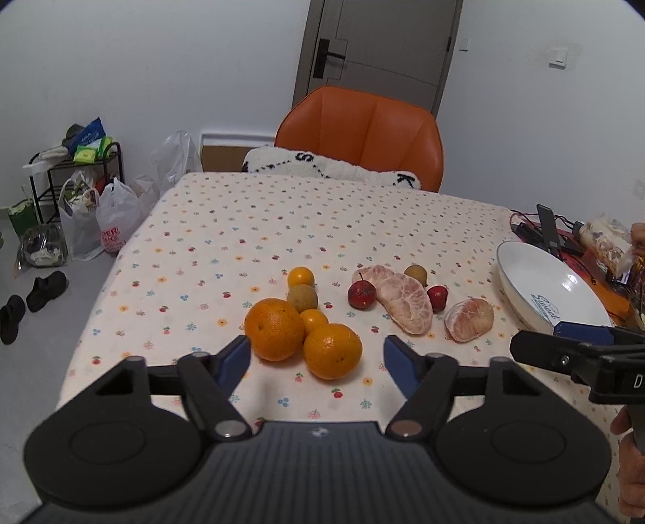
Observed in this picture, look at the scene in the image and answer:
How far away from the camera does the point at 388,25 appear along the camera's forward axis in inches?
48.20

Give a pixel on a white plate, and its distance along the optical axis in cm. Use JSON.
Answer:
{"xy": [536, 274], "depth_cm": 35.4}

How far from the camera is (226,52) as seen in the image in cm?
121.4

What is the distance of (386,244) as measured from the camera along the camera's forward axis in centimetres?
36.5

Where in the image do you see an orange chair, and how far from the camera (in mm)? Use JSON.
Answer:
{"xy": [363, 133], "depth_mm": 811}

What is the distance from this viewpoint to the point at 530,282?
345mm

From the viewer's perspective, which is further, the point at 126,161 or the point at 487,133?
the point at 126,161

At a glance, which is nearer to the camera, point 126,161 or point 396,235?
point 396,235

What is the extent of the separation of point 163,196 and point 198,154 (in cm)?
123.8

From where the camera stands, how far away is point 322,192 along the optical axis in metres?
0.462

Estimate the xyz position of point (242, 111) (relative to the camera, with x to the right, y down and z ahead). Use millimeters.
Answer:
(-419, -869, 1443)

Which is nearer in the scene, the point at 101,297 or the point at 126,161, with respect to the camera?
the point at 101,297

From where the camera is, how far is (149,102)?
1.276 metres

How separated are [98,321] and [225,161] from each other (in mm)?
1493

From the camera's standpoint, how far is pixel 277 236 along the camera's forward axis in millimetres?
338

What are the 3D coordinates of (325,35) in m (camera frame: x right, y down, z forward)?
(0.030, -1.241, 1.232)

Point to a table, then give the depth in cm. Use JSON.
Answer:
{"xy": [226, 226], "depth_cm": 33.9}

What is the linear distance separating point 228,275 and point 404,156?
684 millimetres

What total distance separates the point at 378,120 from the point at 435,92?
1.119 metres

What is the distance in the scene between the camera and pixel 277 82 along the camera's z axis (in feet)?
4.529
